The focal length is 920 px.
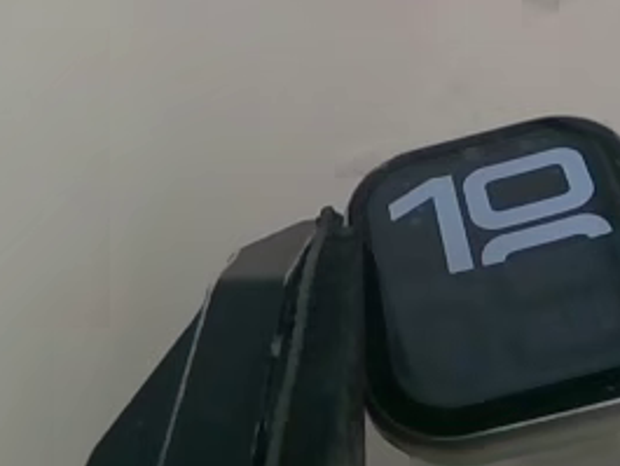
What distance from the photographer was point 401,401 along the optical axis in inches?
3.47

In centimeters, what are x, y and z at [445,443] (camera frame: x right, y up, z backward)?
(1.3, -1.9, -8.6)

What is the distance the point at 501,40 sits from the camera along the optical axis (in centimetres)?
15.0

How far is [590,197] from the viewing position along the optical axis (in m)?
0.094

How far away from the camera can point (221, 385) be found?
68mm

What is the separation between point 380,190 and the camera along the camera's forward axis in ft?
0.337

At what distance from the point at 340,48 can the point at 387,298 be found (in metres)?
0.072

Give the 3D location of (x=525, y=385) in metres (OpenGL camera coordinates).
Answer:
(0.020, -0.014, -0.084)

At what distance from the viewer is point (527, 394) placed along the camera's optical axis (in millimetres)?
84

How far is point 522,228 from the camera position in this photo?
0.309 ft

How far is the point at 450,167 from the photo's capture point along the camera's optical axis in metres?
0.101

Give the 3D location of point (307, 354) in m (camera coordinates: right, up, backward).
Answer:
(0.000, -0.009, -0.072)

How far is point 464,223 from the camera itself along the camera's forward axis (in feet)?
0.316

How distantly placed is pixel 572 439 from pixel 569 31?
0.282 ft

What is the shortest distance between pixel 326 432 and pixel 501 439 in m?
0.025
